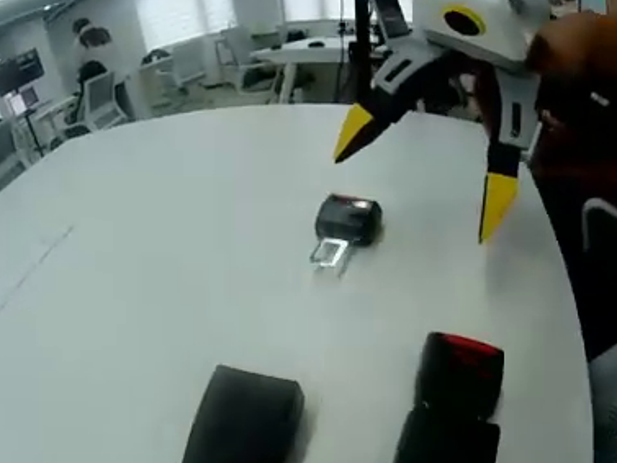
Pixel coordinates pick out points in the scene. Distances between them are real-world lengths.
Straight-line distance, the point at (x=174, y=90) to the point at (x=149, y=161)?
378.3 cm
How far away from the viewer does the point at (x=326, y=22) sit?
353.0 cm
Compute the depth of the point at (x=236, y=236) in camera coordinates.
32.0 cm
